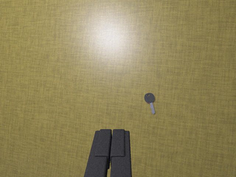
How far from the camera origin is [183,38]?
32.4 cm

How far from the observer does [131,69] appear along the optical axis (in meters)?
0.35

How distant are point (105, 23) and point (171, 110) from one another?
23.4 cm

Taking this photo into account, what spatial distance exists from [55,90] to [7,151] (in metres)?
0.20

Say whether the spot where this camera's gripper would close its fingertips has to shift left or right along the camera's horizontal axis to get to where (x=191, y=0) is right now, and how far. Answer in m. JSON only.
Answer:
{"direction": "right", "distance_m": 0.149}

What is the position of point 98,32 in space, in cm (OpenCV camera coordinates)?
(-4.4, -12.6, 37.1)

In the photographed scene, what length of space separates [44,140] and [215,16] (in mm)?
450

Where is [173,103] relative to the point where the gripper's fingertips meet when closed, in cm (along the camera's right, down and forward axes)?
(11.2, -0.9, 18.7)

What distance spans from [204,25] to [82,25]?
0.844 feet

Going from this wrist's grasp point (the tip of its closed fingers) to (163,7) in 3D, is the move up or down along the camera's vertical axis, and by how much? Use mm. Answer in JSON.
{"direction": "up", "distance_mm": 202}

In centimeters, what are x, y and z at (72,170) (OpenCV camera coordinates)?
(-10.1, 18.2, 36.7)

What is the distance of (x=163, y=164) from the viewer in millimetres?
320

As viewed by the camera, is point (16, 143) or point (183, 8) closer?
point (183, 8)

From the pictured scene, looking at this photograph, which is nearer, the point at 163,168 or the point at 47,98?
the point at 163,168

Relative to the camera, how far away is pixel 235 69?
0.978 ft

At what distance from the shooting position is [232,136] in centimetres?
29.3

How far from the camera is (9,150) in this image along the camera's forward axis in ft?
1.36

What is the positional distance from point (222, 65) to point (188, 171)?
207 mm

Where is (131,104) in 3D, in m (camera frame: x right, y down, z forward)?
(0.028, 0.032, 0.342)

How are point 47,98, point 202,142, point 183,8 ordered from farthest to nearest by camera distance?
point 47,98, point 183,8, point 202,142

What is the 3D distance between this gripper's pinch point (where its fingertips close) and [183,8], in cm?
30.5

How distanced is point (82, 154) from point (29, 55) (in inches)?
10.82

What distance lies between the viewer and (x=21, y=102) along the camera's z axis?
0.41 meters

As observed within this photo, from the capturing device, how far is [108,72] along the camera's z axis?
35.9 cm

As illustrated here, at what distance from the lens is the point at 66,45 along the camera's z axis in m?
0.39

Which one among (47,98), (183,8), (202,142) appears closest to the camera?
(202,142)
